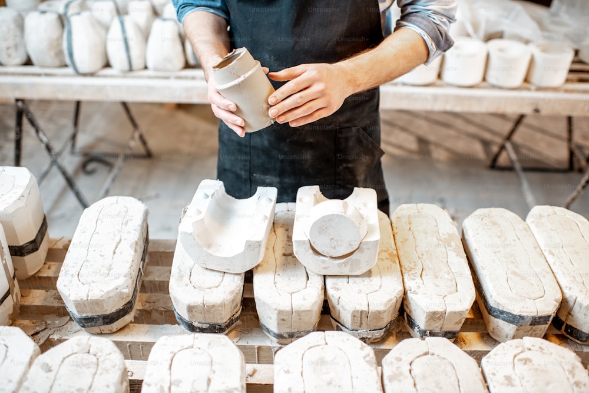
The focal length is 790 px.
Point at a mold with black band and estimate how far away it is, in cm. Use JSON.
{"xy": [118, 311], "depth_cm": 145.9}
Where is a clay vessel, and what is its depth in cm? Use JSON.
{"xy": [245, 88], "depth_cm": 142.4}
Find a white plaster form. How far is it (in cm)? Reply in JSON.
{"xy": [286, 285], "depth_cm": 145.3}
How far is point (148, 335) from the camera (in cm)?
149.2
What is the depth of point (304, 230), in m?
1.430
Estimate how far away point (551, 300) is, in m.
1.428
